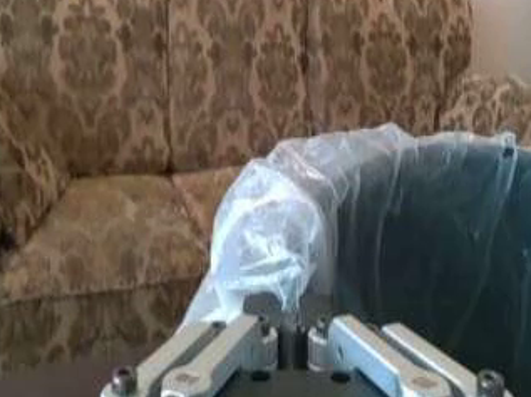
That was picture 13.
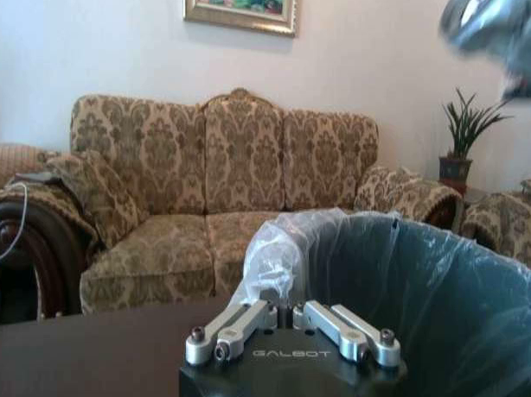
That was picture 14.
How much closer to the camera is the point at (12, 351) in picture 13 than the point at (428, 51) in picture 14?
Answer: 1.32 meters
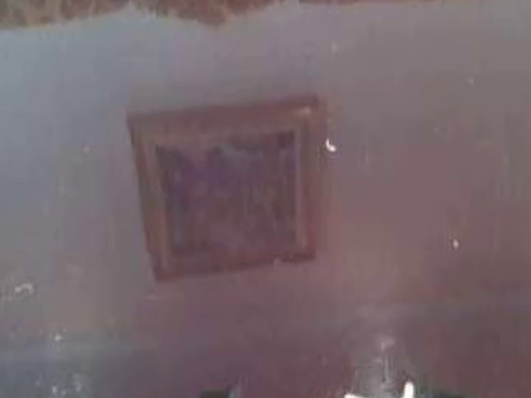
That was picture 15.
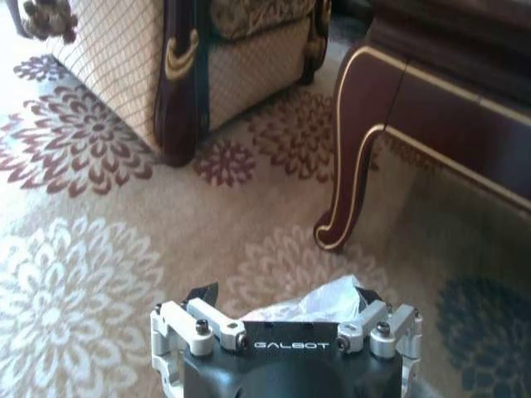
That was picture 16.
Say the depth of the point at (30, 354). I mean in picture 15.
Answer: Approx. 0.28 meters
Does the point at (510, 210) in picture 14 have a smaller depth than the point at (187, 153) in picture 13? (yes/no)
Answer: Yes
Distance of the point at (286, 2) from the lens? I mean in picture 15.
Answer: Approx. 0.60 meters
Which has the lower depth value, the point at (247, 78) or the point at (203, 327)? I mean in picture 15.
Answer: The point at (203, 327)
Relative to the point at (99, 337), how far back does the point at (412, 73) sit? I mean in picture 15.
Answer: Approx. 0.20 meters
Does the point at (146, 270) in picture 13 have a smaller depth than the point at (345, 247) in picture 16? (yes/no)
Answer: No
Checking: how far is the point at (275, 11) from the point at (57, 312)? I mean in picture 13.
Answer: Approx. 1.14 meters
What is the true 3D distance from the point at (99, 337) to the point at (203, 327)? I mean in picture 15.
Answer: Approx. 0.05 meters
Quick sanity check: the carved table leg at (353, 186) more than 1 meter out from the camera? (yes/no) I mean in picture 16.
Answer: No
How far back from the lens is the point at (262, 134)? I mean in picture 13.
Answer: Approx. 1.94 meters
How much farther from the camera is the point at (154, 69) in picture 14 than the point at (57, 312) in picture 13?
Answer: 0.72 meters
